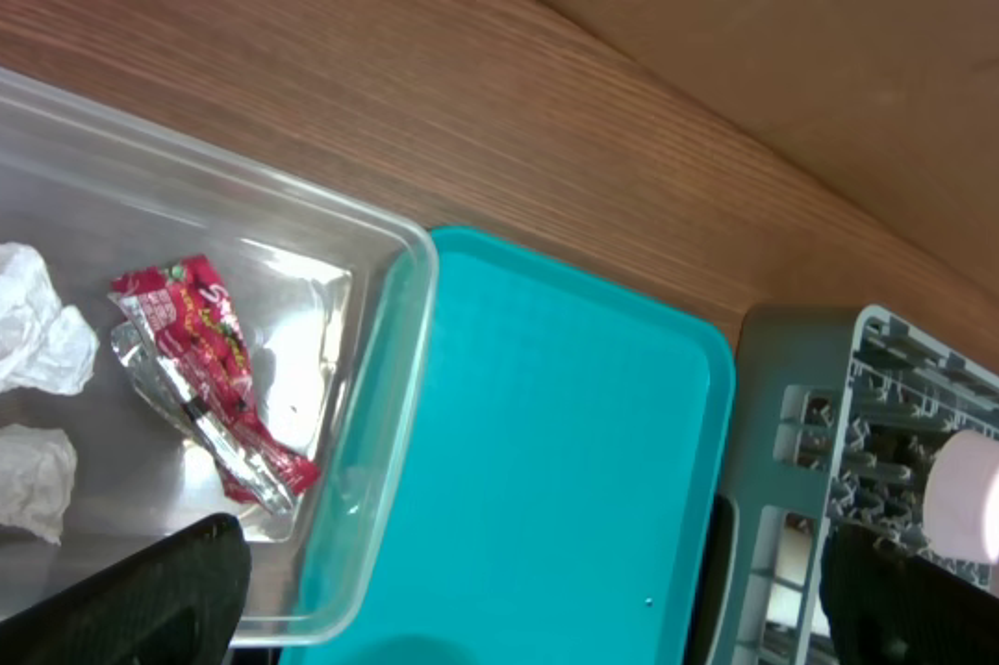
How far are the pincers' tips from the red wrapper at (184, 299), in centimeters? 26.4 centimetres.
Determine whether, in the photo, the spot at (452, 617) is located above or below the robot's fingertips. Below.
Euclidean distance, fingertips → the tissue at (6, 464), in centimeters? 28.9 centimetres.
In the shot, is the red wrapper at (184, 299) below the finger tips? No.
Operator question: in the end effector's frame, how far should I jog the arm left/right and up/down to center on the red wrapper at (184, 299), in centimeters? Left 17.1 centimetres and down 4.0 centimetres.
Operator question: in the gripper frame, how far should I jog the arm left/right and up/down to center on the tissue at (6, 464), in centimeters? Left 23.4 centimetres and down 9.5 centimetres.
